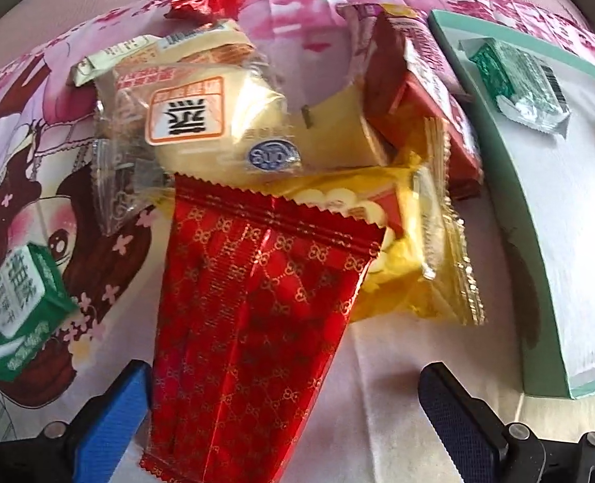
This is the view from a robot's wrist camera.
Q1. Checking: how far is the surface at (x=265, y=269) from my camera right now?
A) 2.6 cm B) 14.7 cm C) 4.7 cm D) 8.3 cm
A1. D

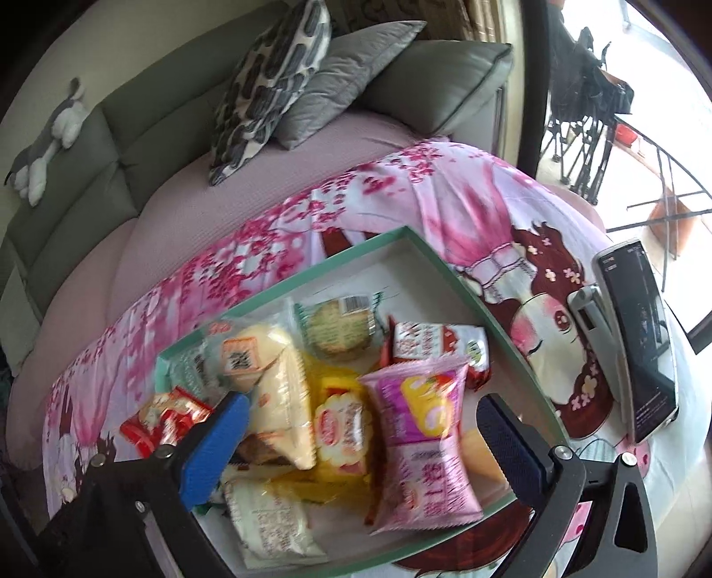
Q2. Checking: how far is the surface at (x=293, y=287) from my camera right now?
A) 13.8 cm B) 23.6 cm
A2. B

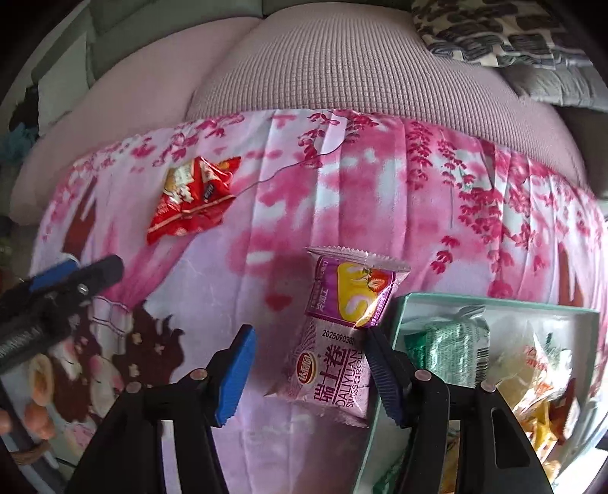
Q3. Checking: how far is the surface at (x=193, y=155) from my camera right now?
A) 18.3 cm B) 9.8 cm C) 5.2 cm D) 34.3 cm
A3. A

